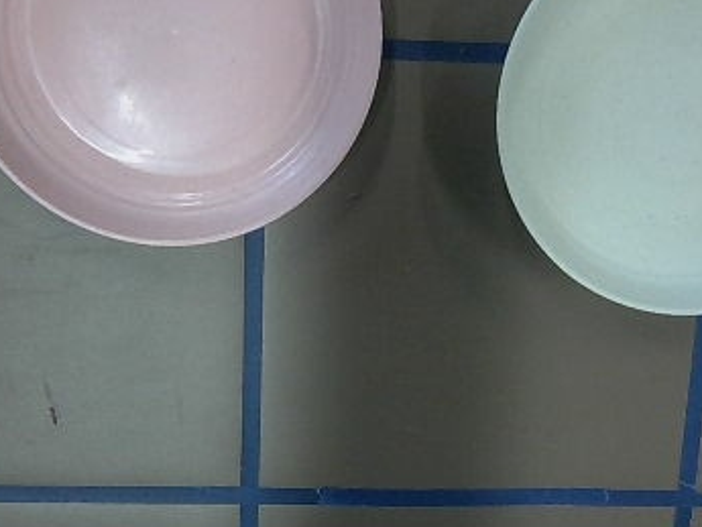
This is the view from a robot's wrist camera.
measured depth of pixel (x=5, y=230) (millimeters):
483
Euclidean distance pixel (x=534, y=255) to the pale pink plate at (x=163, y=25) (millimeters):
222
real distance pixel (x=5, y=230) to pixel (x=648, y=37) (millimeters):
339
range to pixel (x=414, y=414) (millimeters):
514
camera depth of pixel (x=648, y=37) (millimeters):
465
